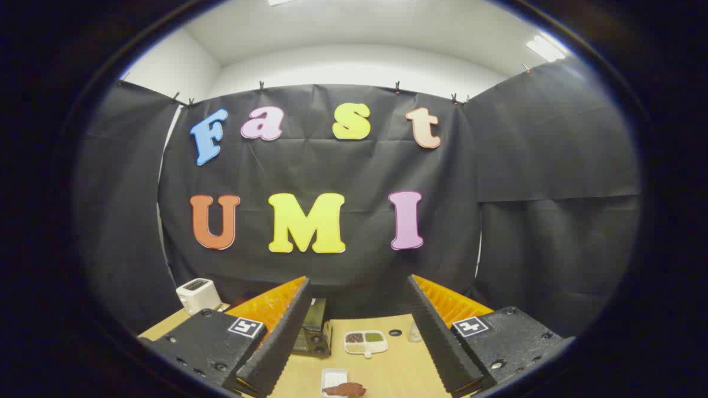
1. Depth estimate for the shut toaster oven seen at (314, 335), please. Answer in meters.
0.384 meters
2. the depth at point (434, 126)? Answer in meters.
0.918 meters
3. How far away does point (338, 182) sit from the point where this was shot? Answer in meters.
0.873 meters
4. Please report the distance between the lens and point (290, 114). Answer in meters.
0.863 meters
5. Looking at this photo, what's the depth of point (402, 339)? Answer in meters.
0.522 meters
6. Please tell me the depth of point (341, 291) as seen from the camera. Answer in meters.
0.786 meters
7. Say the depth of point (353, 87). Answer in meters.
0.907 meters
